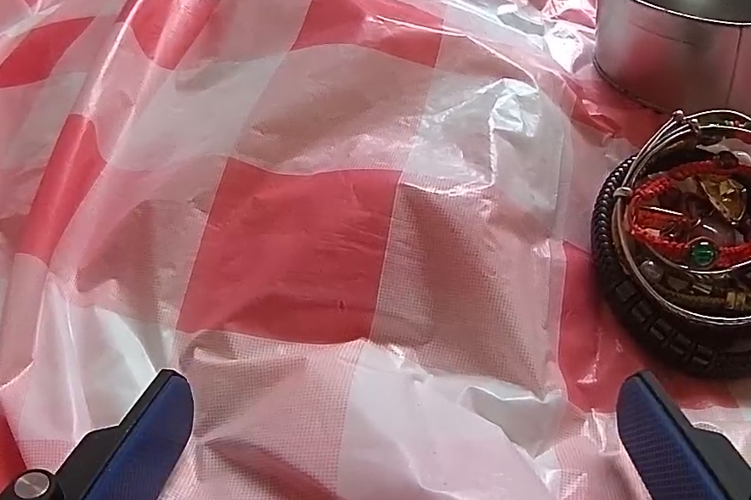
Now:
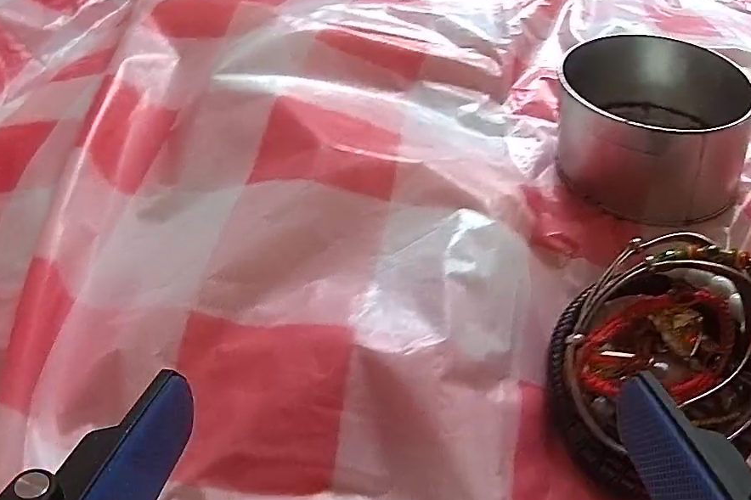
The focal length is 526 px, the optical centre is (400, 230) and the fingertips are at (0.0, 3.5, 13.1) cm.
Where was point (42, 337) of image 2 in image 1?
[72, 191]
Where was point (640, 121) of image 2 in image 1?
[678, 12]
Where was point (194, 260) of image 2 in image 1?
[233, 117]
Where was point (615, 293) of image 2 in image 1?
[661, 159]
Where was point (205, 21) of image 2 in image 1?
out of view
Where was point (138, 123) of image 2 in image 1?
[179, 9]
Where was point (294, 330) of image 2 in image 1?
[336, 176]
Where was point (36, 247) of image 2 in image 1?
[72, 109]
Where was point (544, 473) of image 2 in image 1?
[591, 335]
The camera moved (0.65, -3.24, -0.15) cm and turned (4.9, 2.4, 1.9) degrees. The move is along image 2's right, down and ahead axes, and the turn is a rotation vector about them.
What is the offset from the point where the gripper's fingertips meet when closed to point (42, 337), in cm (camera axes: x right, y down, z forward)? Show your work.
In image 1: (72, 191)
Lens distortion: too large to triangulate
Estimated depth ≈ 14.4 cm
Right of the camera ≈ -12.0 cm
Down from the camera ≈ 3.6 cm
From the fingertips = (right, down, depth) - fingertips = (-12.0, 3.6, 14.4) - (0.0, 3.5, 13.1) = (-12.0, 0.1, 1.3) cm
Between the fingers? no
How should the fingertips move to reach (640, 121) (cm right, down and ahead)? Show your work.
In image 1: (678, 12)
Lens distortion: too large to triangulate
Estimated depth ≈ 26.1 cm
Right of the camera ≈ 13.1 cm
Down from the camera ≈ -5.9 cm
From the fingertips = (right, down, depth) - fingertips = (13.1, -5.9, 26.1) - (0.0, 3.5, 13.1) = (13.1, -9.4, 13.0) cm
Between the fingers? no
